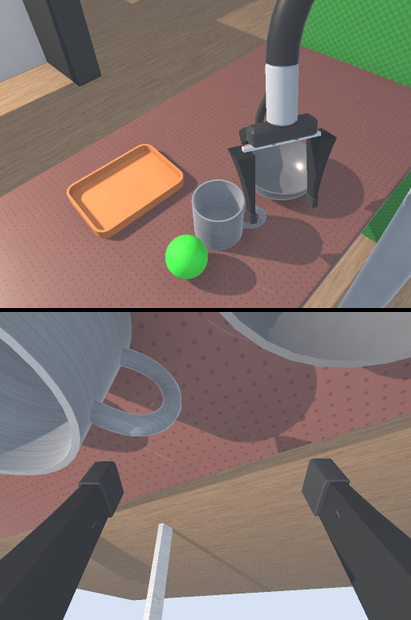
Q1. Along the viewing direction, how far away is the mug @ (76,380) (cm)?
A1. 7.9 cm.

Q2. Along the viewing direction, how far away is the spot at pixel (56,503) (cm)?
A2. 31.1 cm.

Q3. Along the viewing direction, how far away is the spot at pixel (243,477) (cm)?
A3. 132.8 cm.

Q4. Along the viewing direction, how far away is the spot at pixel (301,404) (cm)?
A4. 17.3 cm.

Q5. Along the viewing direction, how far away is the spot at pixel (377,483) (cm)?
A5. 133.8 cm.

Q6. Along the viewing direction, how far away is the spot at pixel (170,321) (cm)?
A6. 13.1 cm.

Q7. what is distance of the spot at pixel (356,341) to the camera
(Unit: cm)
A7. 9.7 cm.

